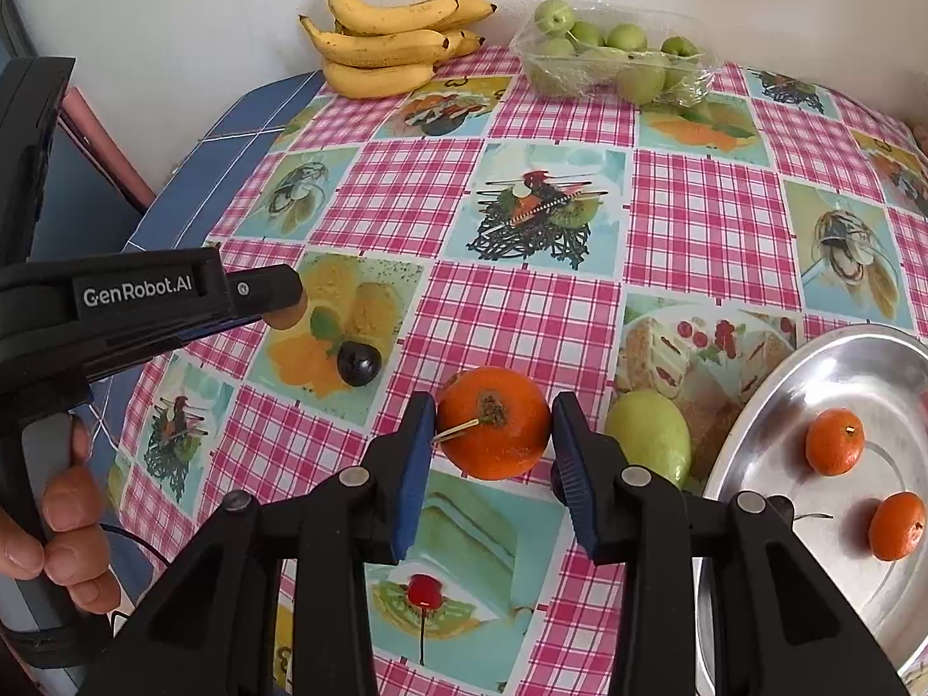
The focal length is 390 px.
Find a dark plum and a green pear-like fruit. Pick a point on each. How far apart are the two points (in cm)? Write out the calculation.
Dark plum: pixel (358, 364), depth ~ 21.6 cm
Green pear-like fruit: pixel (649, 434), depth ~ 15.3 cm
Offset across the image ~ 14.6 cm
Depth offset = 21.6 - 15.3 = 6.3 cm
Distance = sqrt(offset across the image**2 + depth offset**2) = sqrt(14.6**2 + 6.3**2) = 15.9 cm
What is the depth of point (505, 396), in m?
0.113
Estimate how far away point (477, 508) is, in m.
0.182
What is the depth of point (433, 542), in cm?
17.6
